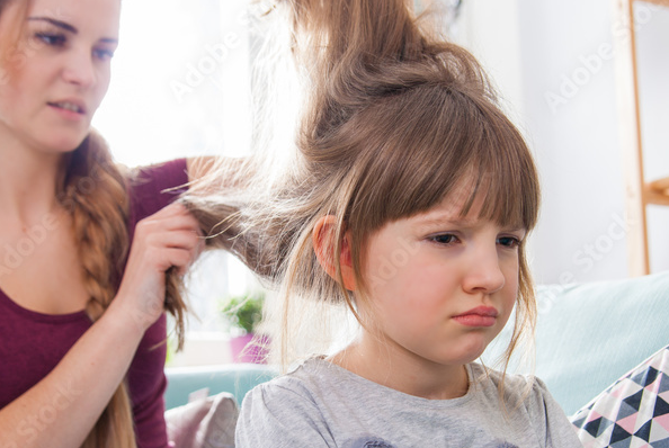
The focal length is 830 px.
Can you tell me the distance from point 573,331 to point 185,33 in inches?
85.2

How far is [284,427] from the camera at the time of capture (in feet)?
2.22

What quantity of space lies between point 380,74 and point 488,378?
32 cm

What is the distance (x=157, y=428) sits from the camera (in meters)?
1.16

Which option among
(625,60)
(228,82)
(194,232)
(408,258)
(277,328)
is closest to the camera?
(408,258)

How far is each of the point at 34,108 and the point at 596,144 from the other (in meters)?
1.86

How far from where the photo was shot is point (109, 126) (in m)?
2.62

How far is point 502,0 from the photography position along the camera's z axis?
293cm

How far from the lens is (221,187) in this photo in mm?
1101

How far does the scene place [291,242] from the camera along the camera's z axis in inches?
33.6

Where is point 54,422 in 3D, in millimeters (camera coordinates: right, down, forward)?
(-327, 232, 952)

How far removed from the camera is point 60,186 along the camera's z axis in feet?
4.00

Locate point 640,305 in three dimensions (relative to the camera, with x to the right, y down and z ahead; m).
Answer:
(0.39, 0.10, 1.08)

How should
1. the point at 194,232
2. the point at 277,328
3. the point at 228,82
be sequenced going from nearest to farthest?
the point at 277,328
the point at 194,232
the point at 228,82

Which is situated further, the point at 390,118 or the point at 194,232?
the point at 194,232

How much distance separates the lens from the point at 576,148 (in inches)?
103

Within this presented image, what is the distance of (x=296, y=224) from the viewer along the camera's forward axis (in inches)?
32.9

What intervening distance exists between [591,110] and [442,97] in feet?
6.25

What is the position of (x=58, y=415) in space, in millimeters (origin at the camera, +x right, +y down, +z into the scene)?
(-324, 225, 954)

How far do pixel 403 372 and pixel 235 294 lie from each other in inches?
78.1

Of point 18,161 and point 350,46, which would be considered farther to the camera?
point 18,161

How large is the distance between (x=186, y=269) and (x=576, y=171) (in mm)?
1841

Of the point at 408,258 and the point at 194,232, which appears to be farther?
the point at 194,232
